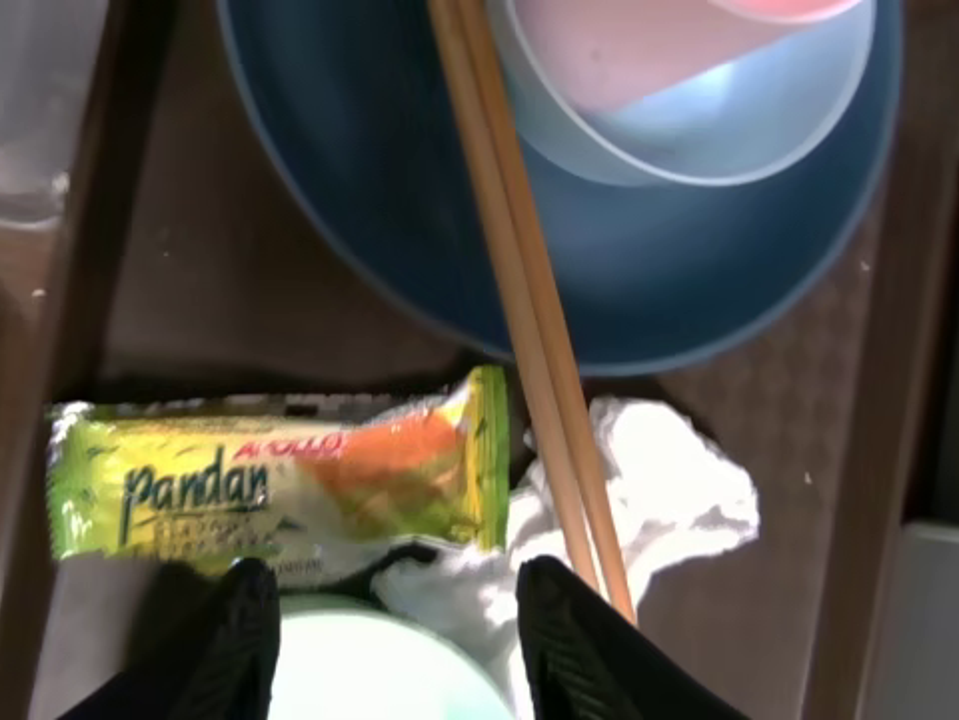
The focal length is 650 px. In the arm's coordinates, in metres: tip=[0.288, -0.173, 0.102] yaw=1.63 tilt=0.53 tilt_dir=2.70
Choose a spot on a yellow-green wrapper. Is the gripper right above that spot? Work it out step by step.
Yellow-green wrapper: at (278, 487)
Where the gripper would land: (296, 475)
Error right in the picture ≈ -0.005 m
Error up in the picture ≈ -0.004 m
Picture right, in the arm's axes = (cos(yaw), sin(yaw)) = (cos(1.63), sin(1.63)) = (-0.059, 0.998)
Picture up, in the arm's axes = (-sin(yaw), cos(yaw)) = (-0.998, -0.059)
Move = error right × picture right + error up × picture up = -0.005 × (-0.059, 0.998) + (-0.004) × (-0.998, -0.059) = (0.004, -0.005) m
Target = tip + move = (0.288, -0.173) + (0.004, -0.005) = (0.292, -0.178) m
Length of the move = √(0.004² + (-0.005)²) = 0.006 m
Lined up (within 0.02 m)? 0.006 < 0.02, so yes
